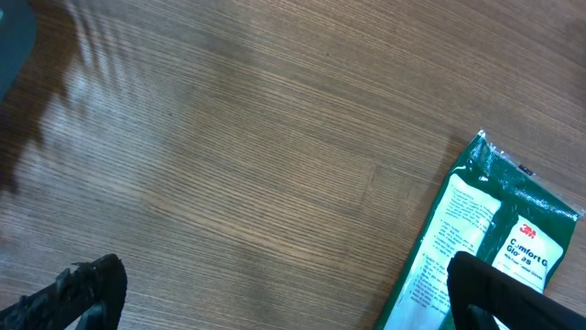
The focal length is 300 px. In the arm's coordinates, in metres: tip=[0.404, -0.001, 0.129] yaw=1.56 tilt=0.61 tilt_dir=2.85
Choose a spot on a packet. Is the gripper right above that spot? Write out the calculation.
Packet: pixel (497, 218)
Going straight down, the gripper lands at: (257, 230)
Error right in the picture ≈ 0.214 m
Error up in the picture ≈ 0.009 m
Picture right, in the arm's axes = (cos(yaw), sin(yaw)) = (cos(1.56), sin(1.56)) = (0.011, 1.000)
Picture up, in the arm's axes = (-sin(yaw), cos(yaw)) = (-1.000, 0.011)
Move = error right * picture right + error up * picture up = 0.214 * (0.011, 1.000) + 0.009 * (-1.000, 0.011) = (-0.007, 0.214) m
Target = tip + move = (0.404, -0.001) + (-0.007, 0.214) = (0.397, 0.213) m
Length of the move = sqrt((-0.007)^2 + 0.214^2) = 0.214 m
Lined up (within 0.02 m)? 0.214 >= 0.02, so no
